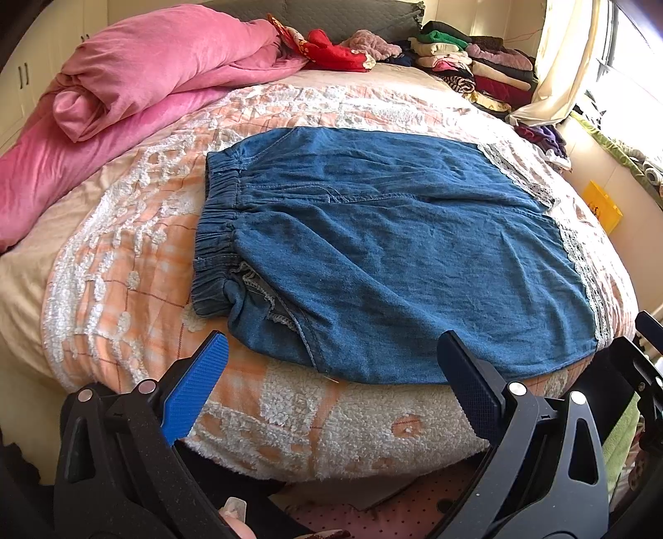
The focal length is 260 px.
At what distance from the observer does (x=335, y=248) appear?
0.676 ft

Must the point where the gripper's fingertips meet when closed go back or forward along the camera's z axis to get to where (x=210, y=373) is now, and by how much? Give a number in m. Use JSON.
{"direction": "back", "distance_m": 0.043}

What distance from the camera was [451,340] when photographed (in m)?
0.092

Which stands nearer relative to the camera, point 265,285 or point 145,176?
point 265,285

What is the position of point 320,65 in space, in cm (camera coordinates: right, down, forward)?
(-4.3, -84.1, 83.9)

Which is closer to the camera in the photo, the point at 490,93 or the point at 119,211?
the point at 119,211

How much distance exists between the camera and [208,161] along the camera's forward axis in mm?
256

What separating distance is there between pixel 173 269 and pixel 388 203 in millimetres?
209

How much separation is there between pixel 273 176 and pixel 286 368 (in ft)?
0.602

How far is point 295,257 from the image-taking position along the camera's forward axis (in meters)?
0.178

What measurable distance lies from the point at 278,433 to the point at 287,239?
0.480 feet

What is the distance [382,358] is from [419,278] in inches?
3.01

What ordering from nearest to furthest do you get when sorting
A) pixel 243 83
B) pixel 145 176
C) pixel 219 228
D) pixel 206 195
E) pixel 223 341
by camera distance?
pixel 223 341, pixel 219 228, pixel 206 195, pixel 145 176, pixel 243 83

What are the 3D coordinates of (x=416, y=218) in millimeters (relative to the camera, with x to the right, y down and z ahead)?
(83, -45, 234)

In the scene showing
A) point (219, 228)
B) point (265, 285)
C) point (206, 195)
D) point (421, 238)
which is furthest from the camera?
point (206, 195)

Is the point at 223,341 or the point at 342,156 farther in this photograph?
the point at 342,156

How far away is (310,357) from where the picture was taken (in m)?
0.152

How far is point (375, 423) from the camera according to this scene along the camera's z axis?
15.8 cm

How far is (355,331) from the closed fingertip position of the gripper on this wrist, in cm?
3.9

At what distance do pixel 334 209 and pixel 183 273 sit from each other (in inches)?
5.72

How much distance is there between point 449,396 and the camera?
0.164 meters

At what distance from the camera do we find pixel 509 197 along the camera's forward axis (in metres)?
0.269

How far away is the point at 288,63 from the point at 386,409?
103.8 centimetres

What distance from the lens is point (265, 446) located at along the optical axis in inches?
5.95

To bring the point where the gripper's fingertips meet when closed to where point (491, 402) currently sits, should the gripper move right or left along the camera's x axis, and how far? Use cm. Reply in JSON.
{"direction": "right", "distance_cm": 5.0}

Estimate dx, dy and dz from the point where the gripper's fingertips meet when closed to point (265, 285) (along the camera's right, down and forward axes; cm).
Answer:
(-4.3, -2.2, 3.5)

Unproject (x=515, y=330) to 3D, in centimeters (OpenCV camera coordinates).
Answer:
(16.6, 5.8, 18.0)
